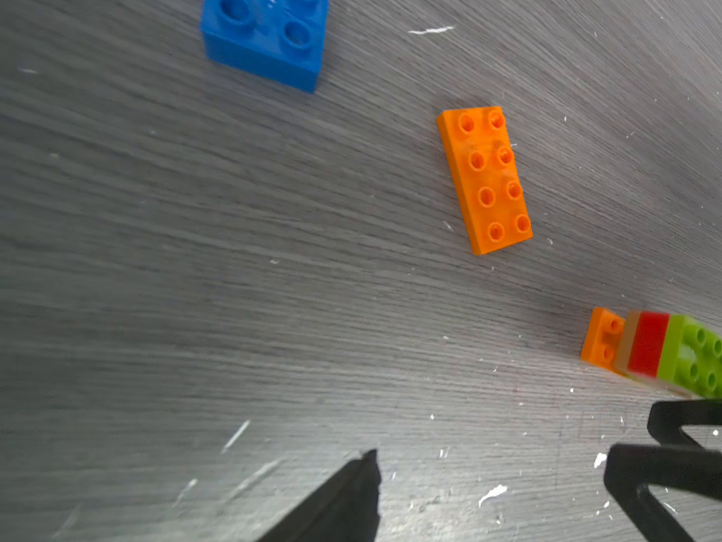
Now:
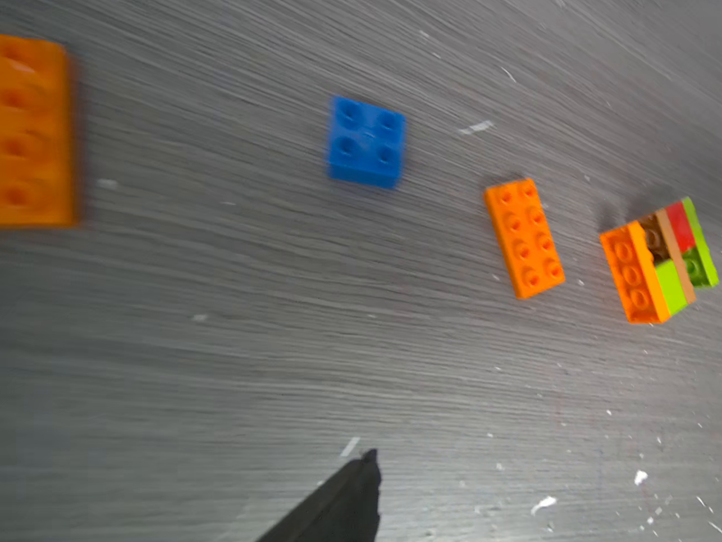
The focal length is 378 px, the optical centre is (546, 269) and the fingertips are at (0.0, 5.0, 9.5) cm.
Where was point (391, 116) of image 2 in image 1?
out of view
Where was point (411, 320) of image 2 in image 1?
[331, 272]
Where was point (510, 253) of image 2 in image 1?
[468, 197]
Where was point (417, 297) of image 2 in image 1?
[342, 242]
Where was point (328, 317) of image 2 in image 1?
[205, 259]
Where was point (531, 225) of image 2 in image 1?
[497, 165]
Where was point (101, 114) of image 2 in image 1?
out of view
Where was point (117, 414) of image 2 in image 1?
out of view
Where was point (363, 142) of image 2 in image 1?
[259, 8]
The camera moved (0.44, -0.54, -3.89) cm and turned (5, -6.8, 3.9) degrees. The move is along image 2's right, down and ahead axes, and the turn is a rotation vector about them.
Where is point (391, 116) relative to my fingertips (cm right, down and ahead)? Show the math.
Same point in image 1: out of view, so can't triangulate
Depth ≈ 18.5 cm
Right of the camera ≈ -7.6 cm
Down from the camera ≈ -7.0 cm
From the fingertips = (right, down, depth) − fingertips = (-7.6, -7.0, 18.5) − (0.0, 5.0, 9.5) = (-7.6, -12.0, 9.0) cm
Would closing now pinch that exact spot? no
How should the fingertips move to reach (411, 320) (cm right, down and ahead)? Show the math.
Same point in image 1: (331, 272)
Lens distortion: small
Corrected for the turn = (331, 272) rotated by (-5, 6.8, -3.9) degrees = (388, 316)
Parallax in x = 388 − 411 = -23 px
Pixels from centre = 388 − 546 = -158 px
Depth = (focal length × move right − pixels from centre × move ahead) / parallax = (378 × 0.44 − (-158) × (-3.89)) / (-23) = (166.32 − 614.62) / (-23) = -448.3 / (-23) = 19.5 cm
Right of the camera = (x − centre x) × depth / focal length = (411 − 546) × 19.5 / 378 = -7.0 cm
Down from the camera = (y − centre y) × depth / focal length = (320 − 269) × 19.5 / 378 = 2.6 cm
From the fingertips = (right, down, depth) − fingertips = (-7.0, 2.6, 19.5) − (0.0, 5.0, 9.5) = (-7.0, -2.4, 10.0) cm
Would closing now pinch that exact spot? no
